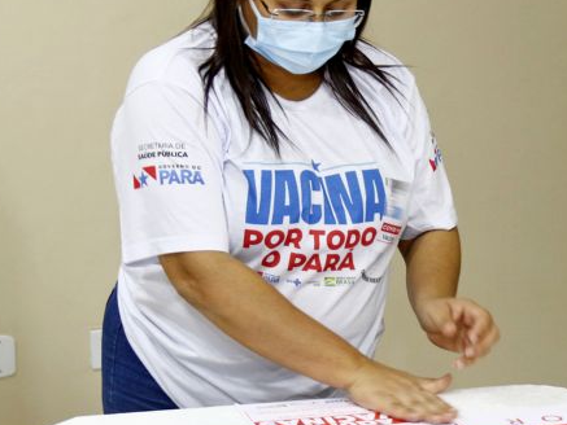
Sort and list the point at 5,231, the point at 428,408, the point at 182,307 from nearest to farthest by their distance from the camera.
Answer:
the point at 428,408 < the point at 182,307 < the point at 5,231

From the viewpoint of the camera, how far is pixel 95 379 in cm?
316

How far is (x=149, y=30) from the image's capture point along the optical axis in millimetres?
3043

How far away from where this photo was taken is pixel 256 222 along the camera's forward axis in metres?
1.47

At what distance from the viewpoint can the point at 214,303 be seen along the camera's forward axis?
1.45 metres

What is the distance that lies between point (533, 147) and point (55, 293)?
1348 millimetres

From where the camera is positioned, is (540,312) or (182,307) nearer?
(182,307)

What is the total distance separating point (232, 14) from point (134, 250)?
33 centimetres

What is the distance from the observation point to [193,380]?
1.58 metres

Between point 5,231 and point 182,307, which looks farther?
point 5,231

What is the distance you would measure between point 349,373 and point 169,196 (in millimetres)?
300

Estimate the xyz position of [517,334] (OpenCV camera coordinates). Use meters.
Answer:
(0.66, 0.35, 3.40)

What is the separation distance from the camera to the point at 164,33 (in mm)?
3054

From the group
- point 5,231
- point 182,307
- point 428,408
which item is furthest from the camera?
point 5,231

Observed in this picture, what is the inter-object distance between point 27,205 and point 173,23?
587 mm

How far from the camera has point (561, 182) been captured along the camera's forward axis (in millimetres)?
3339

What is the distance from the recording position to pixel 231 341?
1.55 m

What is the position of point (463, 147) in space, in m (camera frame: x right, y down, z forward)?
(0.49, -0.18, 3.27)

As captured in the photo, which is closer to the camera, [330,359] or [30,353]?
[330,359]

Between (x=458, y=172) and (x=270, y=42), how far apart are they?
1828 mm

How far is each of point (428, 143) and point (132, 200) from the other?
1.37ft

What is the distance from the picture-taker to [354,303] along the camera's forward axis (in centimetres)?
156

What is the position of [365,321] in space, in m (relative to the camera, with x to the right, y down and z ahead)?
(0.11, 0.14, 1.59)
